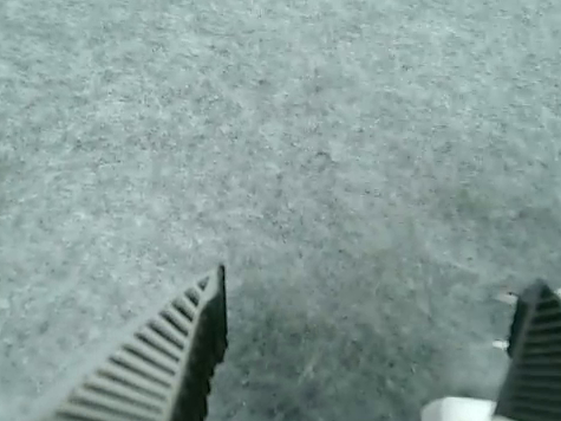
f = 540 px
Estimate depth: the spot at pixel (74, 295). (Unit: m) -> Close to 0.169 m.
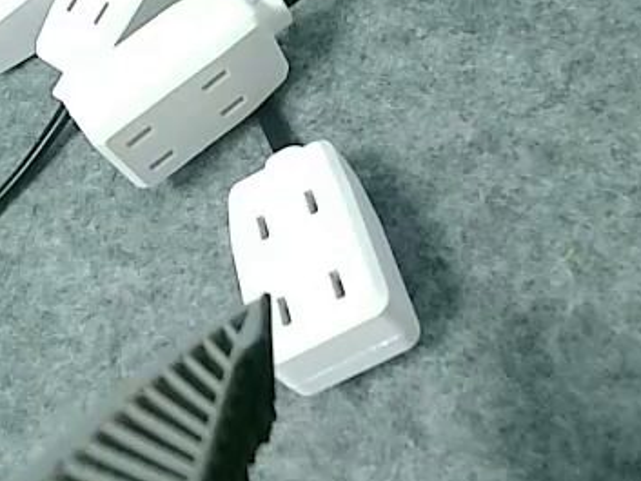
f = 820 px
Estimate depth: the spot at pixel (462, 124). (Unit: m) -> Close to 0.177 m.
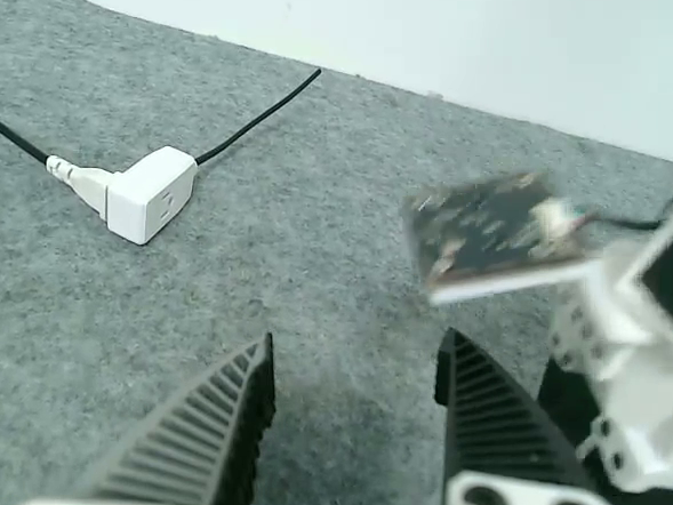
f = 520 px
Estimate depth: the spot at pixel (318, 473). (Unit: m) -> Close to 0.174 m.
